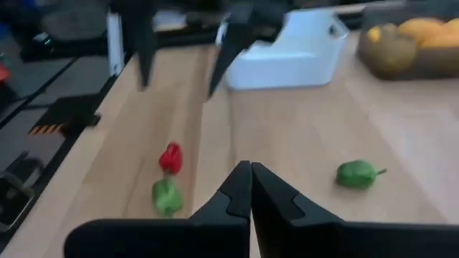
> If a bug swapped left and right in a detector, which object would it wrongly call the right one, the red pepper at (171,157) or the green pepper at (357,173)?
The red pepper
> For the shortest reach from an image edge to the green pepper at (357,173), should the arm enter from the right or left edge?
Right
